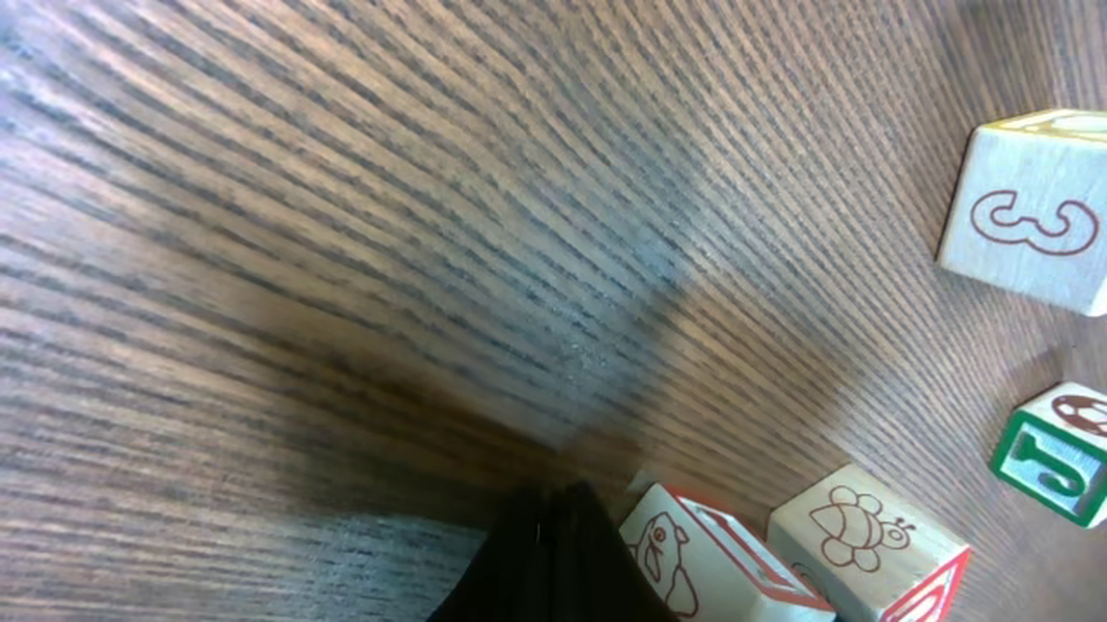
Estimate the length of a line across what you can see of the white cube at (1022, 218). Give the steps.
Actual size ≈ 3.4 cm
Endpoints: (1022, 118), (1022, 292)
Apparent size = 292 - 118 = 174 px
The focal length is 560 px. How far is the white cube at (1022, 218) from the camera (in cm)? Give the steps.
Distance from the camera = focal length · actual size / apparent size = 560 · 3.4 / 174 = 10.9 cm
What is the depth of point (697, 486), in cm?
11.8
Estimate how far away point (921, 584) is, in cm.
11.8
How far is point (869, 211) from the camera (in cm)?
10.7
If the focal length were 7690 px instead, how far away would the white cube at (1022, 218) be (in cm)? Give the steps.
Distance from the camera = focal length · actual size / apparent size = 7690 · 3.4 / 174 = 150.3 cm
